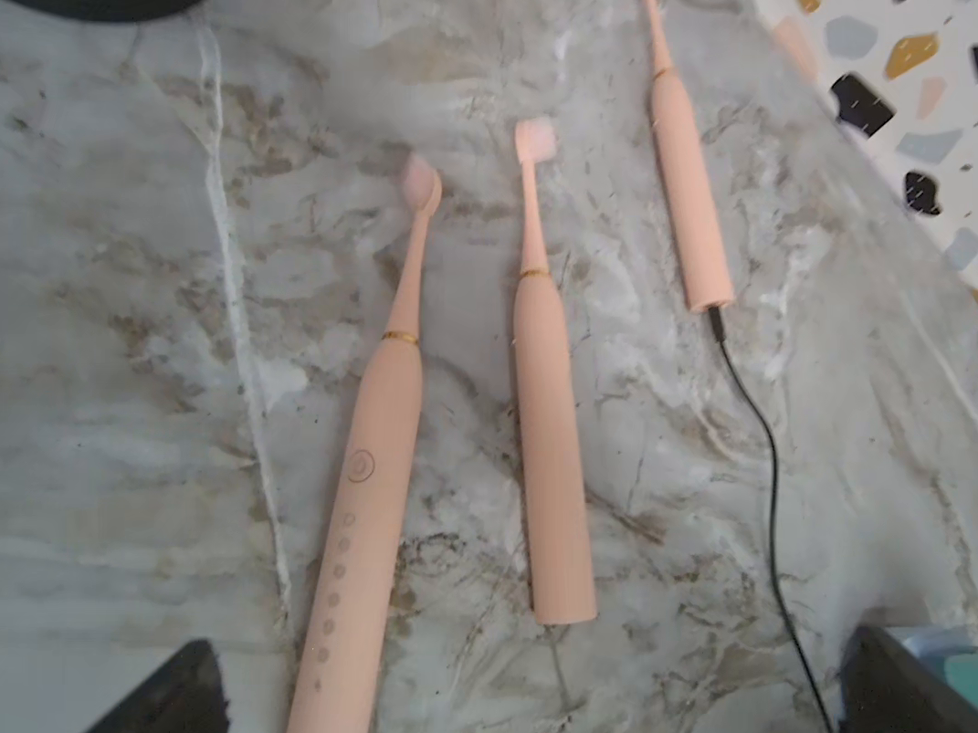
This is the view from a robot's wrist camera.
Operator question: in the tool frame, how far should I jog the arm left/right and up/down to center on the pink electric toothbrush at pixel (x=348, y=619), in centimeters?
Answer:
Move the gripper 5.5 centimeters to the left and 7.7 centimeters down.
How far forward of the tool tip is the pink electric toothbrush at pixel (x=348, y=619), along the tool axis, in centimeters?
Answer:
Looks like 7.0 centimeters.
